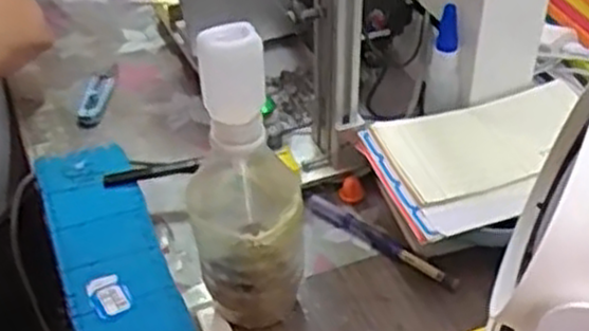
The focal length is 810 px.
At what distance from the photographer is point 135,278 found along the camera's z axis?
59.3cm

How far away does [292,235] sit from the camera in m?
0.537

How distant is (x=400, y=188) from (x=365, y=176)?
6.8cm

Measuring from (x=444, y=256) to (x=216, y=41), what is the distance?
27.3 cm

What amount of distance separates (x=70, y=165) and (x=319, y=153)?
20.9 centimetres

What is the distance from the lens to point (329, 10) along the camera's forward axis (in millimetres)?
600

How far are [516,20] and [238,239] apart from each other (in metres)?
0.299

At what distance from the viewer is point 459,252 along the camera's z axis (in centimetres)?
63.4

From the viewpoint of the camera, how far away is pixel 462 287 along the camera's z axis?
1.959ft

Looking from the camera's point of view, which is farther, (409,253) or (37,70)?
(37,70)

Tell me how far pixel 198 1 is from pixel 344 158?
0.740 ft

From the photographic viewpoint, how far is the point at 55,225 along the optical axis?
2.140 ft

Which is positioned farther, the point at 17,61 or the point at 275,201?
the point at 17,61

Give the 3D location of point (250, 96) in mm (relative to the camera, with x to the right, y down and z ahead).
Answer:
(-24, -38, 471)

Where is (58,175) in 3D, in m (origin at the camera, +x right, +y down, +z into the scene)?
(-0.193, 0.009, 0.699)

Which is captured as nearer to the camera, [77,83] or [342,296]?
[342,296]

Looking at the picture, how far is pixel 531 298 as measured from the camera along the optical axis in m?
0.404

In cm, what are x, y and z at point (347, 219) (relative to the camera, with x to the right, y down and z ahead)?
(4.3, 4.4, 65.9)

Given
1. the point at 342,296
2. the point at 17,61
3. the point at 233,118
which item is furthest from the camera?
the point at 17,61

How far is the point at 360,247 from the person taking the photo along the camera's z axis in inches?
25.31

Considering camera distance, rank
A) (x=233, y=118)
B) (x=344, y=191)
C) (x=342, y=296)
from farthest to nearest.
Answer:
1. (x=344, y=191)
2. (x=342, y=296)
3. (x=233, y=118)

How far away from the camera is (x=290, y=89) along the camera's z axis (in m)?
0.779

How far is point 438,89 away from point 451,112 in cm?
2.2
